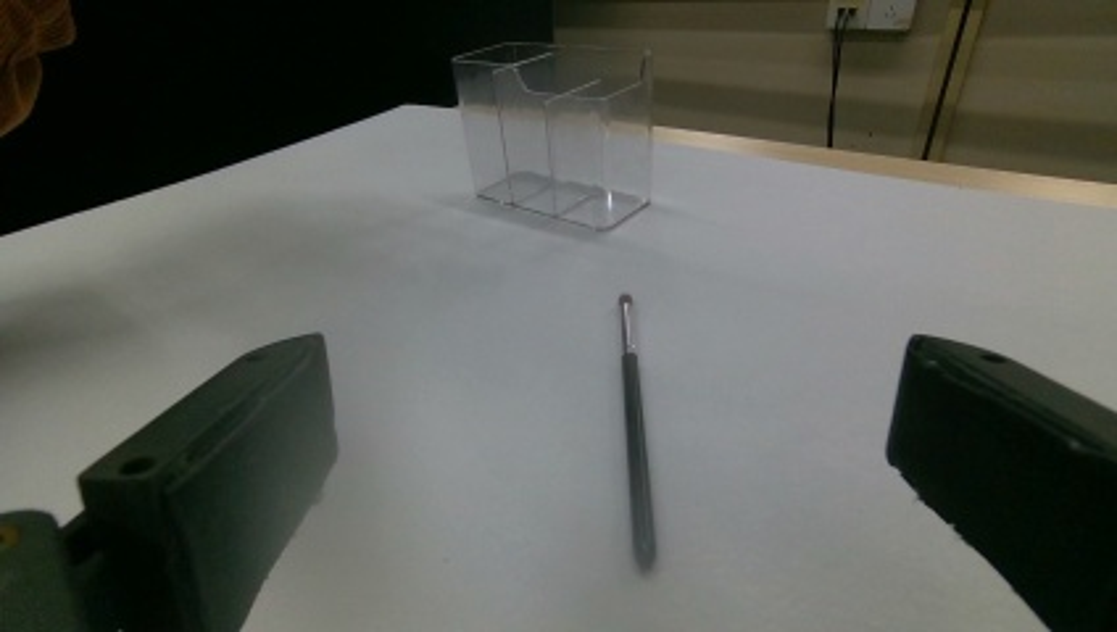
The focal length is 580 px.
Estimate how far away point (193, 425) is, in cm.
6.2
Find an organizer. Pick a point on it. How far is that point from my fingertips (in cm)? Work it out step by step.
Where the fingertips would meet: pixel (602, 348), depth ≈ 11.2 cm
Organizer: pixel (551, 98), depth ≈ 34.1 cm
Ahead = object depth − fingertip depth = 34.1 − 11.2 = 22.9 cm
Right of the fingertips ≈ -1.2 cm
Down from the fingertips ≈ -13.6 cm
Total distance = √(ahead² + right² + down²) = √(22.9² + (-1.2)² + (-13.6)²) = 26.7 cm
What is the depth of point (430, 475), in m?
0.219
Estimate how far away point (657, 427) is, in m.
0.228
